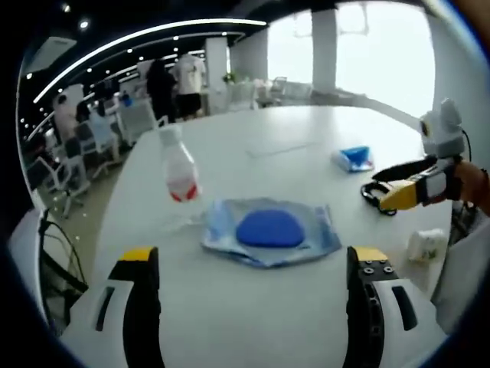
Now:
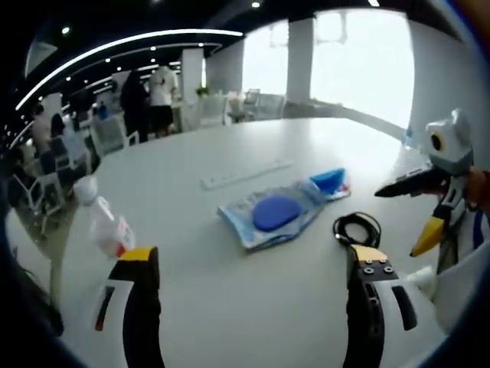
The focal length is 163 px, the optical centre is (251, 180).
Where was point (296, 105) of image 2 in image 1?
[322, 94]
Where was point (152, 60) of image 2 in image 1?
[175, 49]
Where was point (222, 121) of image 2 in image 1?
[250, 107]
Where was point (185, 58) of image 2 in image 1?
[209, 47]
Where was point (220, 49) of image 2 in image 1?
[243, 38]
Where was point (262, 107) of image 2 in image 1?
[289, 95]
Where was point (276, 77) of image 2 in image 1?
[300, 65]
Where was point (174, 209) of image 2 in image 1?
[225, 171]
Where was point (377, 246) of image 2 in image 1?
[395, 208]
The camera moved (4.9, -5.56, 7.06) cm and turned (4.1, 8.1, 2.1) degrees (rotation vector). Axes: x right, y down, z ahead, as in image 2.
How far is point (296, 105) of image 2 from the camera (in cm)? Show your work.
Match in image 1: (322, 94)
Lens distortion: too large to triangulate
Depth by eye ≈ 228.1 cm
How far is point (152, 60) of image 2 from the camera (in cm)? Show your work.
Match in image 1: (175, 49)
Lens distortion: too large to triangulate
Depth by eye ≈ 377.9 cm
